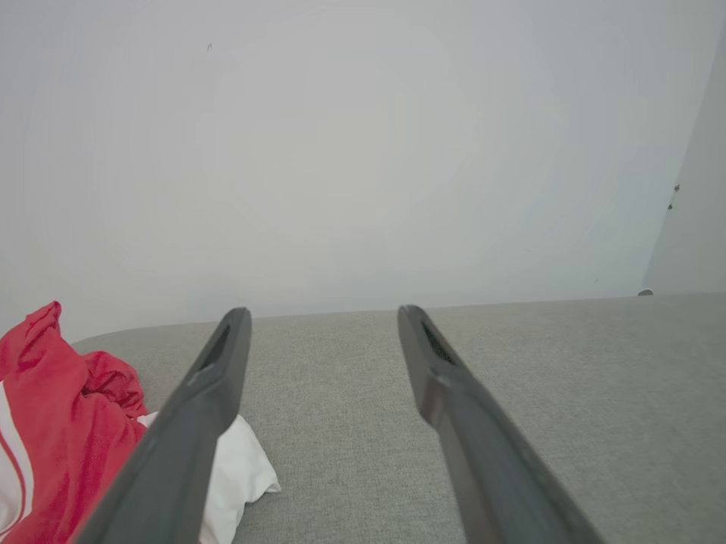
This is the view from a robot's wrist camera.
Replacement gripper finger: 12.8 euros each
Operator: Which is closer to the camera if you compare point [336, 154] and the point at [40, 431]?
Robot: the point at [40, 431]
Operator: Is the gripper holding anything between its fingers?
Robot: No, nothing is between them.
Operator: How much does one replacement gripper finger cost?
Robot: 12.8 euros
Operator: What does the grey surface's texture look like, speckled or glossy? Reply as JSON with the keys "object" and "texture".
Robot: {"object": "grey surface", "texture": "speckled"}
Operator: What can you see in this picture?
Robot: Red and white fabric, a grey surface, pale walls and two dark gripper fingers are in view.
